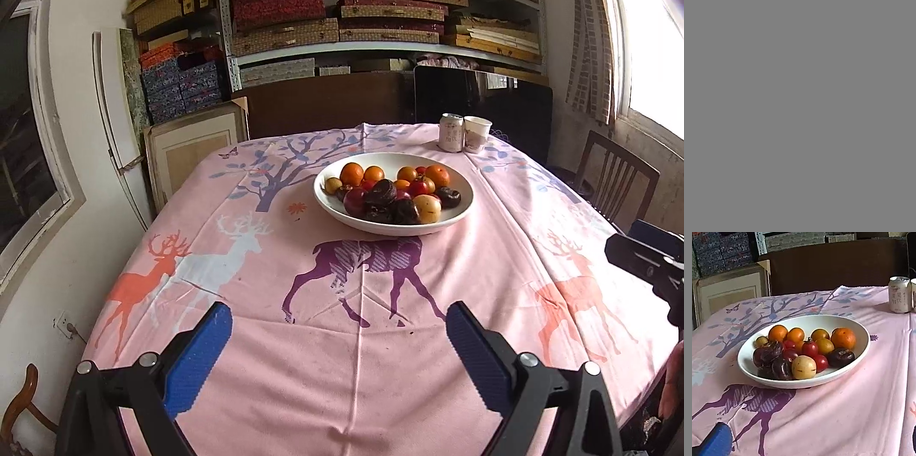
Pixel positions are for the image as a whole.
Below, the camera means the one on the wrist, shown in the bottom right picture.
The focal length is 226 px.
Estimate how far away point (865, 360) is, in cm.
40.9
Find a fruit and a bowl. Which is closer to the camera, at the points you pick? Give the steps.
Fruit: at (804, 367), depth ≈ 34.8 cm
Bowl: at (858, 327), depth ≈ 46.1 cm
Comparison: 34.8 < 46.1
Answer: fruit
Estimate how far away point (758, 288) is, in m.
1.37
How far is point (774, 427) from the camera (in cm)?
30.4
